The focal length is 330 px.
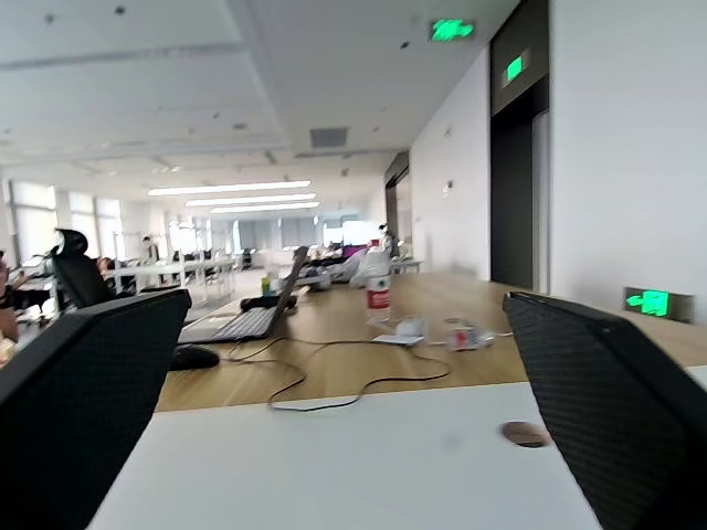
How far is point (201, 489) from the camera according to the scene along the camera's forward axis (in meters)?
0.320

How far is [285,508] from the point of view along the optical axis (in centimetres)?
28.8

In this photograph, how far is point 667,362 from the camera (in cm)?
5.0

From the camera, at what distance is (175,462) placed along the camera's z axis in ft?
1.198

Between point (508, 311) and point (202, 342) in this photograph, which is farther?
point (202, 342)

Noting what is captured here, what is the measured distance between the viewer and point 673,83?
1.377 metres

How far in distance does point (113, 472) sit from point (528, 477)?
0.342 meters

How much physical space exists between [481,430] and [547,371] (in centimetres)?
35.5

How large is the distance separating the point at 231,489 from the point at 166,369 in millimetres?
302

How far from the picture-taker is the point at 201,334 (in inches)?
33.52

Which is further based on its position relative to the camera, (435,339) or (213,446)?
(435,339)

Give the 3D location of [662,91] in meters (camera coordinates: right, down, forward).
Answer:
(1.335, -0.832, 1.427)

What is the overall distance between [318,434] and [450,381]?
0.231 m

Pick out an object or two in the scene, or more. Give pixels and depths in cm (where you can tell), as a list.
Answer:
- laptop (260, 315)
- bottle (378, 292): 88.1 cm
- wooden desk (333, 320): 95.0 cm

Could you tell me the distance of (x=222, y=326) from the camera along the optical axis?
913 mm

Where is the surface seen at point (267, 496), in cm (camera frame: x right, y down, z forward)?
(-7.8, 19.4, 30.5)

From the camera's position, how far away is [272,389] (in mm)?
537

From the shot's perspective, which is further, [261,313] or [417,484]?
[261,313]
